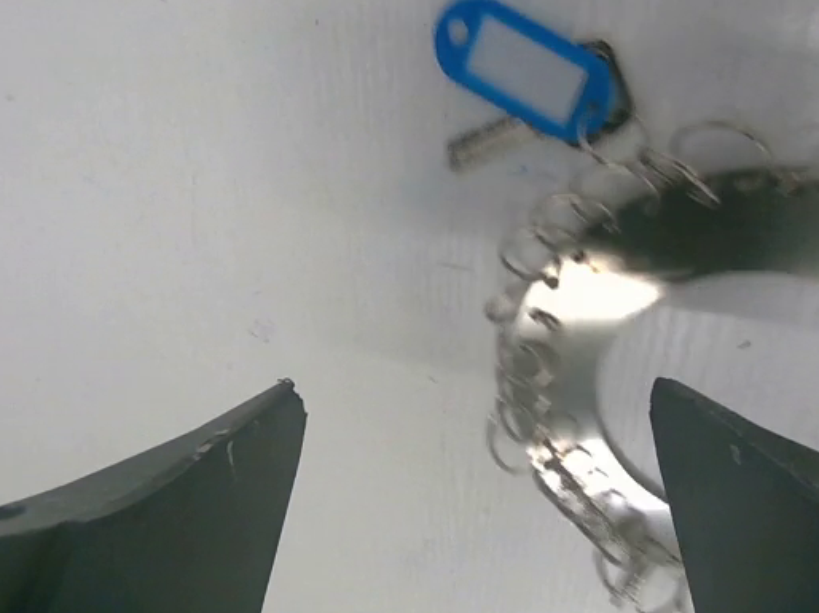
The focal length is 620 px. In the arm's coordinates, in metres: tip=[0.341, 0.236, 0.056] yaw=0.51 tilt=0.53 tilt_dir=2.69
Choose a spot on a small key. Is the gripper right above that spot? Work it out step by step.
Small key: at (478, 145)
Where the gripper would land: (527, 316)
Gap right in the picture ~ -0.015 m
Gap up in the picture ~ 0.049 m
Picture right, in the arm's axes = (cos(yaw), sin(yaw)) = (cos(0.51), sin(0.51)) = (0.873, 0.488)
Picture up, in the arm's axes = (-sin(yaw), cos(yaw)) = (-0.488, 0.873)
Move = gap right * picture right + gap up * picture up = -0.015 * (0.873, 0.488) + 0.049 * (-0.488, 0.873) = (-0.037, 0.035) m
New position = tip + move = (0.341, 0.236) + (-0.037, 0.035) = (0.304, 0.271) m
Distance to move = sqrt((-0.037)**2 + 0.035**2) = 0.051 m
Lined up (within 0.02 m)? 0.051 >= 0.02, so no
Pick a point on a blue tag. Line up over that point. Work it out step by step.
Blue tag: at (493, 50)
Where the gripper would land: (527, 316)
Gap right in the picture ~ -0.010 m
Gap up in the picture ~ 0.074 m
Picture right, in the arm's axes = (cos(yaw), sin(yaw)) = (cos(0.51), sin(0.51)) = (0.873, 0.488)
Picture up, in the arm's axes = (-sin(yaw), cos(yaw)) = (-0.488, 0.873)
Move = gap right * picture right + gap up * picture up = -0.010 * (0.873, 0.488) + 0.074 * (-0.488, 0.873) = (-0.045, 0.060) m
New position = tip + move = (0.341, 0.236) + (-0.045, 0.060) = (0.296, 0.296) m
Distance to move = sqrt((-0.045)**2 + 0.060**2) = 0.075 m
Lined up already (within 0.02 m)? 0.075 >= 0.02, so no
